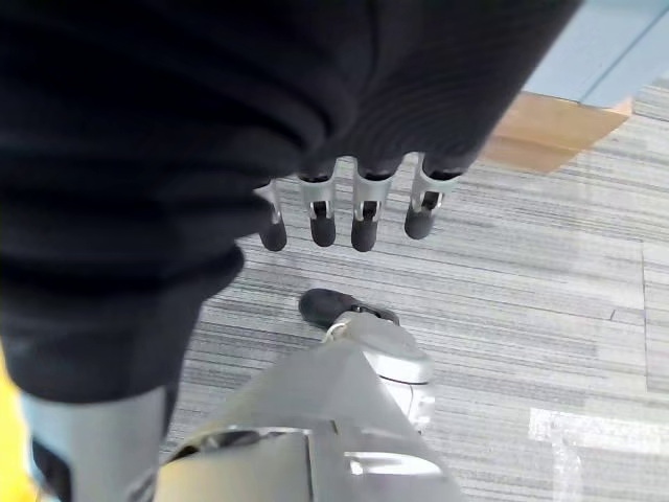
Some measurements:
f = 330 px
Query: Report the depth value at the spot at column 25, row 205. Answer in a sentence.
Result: The depth of the spot at column 25, row 205 is 47 mm.
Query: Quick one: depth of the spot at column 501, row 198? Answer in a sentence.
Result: The image puts the spot at column 501, row 198 at a depth of 589 mm.
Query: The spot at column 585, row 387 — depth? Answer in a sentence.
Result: The depth of the spot at column 585, row 387 is 532 mm.
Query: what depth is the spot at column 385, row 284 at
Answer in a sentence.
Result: The distance from the camera to the spot at column 385, row 284 is 561 mm.
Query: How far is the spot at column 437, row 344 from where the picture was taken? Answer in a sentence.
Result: In this image, the depth of the spot at column 437, row 344 is roughly 543 mm.
